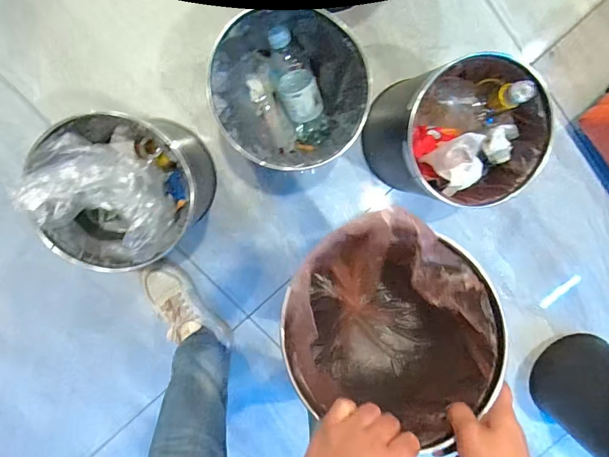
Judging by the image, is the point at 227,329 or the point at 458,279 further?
the point at 227,329

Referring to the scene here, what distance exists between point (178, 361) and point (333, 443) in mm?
448

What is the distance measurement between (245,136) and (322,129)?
237mm

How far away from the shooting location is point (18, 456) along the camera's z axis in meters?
0.928

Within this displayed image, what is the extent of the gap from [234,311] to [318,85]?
0.506 metres

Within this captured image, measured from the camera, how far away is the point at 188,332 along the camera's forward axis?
79.3 cm

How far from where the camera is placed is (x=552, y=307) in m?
0.979

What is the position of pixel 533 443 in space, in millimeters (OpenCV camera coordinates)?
(569, 534, 1007)

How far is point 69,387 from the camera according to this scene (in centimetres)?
87.2

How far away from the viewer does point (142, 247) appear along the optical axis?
55.7cm

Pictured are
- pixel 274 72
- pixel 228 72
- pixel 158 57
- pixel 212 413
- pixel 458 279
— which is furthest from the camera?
pixel 158 57

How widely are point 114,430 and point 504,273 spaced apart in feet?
3.178

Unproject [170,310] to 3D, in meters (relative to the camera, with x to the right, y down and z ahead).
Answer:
(-0.268, 0.164, 0.807)

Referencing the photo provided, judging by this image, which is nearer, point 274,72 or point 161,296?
point 274,72

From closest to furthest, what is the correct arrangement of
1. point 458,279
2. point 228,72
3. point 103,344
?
point 458,279
point 228,72
point 103,344

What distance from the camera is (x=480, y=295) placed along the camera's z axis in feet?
1.382

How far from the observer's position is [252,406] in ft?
3.083

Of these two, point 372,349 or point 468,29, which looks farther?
point 468,29

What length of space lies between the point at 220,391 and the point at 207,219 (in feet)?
1.106

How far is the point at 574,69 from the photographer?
2.828 ft

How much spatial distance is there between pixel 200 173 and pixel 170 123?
4.49 inches

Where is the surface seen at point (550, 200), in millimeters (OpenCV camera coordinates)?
(553, -63, 910)

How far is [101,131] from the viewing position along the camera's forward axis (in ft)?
2.190
